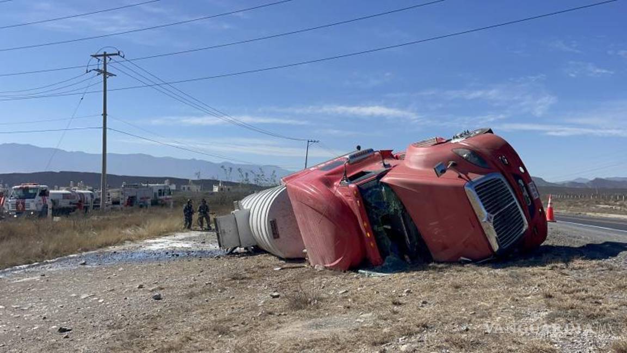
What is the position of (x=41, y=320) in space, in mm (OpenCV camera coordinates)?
(-4451, 2344, 9680)

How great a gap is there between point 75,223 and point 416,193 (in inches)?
910

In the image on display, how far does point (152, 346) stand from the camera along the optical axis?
23.6 feet

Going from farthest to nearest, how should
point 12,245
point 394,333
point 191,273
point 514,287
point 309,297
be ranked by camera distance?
point 12,245
point 191,273
point 309,297
point 514,287
point 394,333

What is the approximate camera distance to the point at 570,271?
26.3ft

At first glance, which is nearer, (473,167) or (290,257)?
(473,167)

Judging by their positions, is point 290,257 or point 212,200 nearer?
point 290,257

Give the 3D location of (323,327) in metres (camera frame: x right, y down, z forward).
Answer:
(0.11, 1.72, 6.75)

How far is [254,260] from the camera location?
1545cm

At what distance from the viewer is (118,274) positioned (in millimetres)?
14359

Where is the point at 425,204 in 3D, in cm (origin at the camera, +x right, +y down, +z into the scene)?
(183, 45, 963)

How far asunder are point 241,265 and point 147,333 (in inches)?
259

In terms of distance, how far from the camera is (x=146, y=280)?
13.1m

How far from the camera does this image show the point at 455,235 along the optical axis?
9.45 m

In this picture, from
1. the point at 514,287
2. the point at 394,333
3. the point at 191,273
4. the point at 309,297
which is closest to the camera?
the point at 394,333

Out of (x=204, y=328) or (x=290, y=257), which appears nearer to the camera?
(x=204, y=328)

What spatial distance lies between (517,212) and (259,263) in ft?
22.8

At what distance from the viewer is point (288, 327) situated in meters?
7.03

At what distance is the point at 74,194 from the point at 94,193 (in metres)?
7.68

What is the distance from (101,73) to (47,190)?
37.5 ft

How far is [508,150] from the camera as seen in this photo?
9.98 metres

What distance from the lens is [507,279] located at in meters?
7.68

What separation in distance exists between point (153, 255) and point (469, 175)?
1210 cm
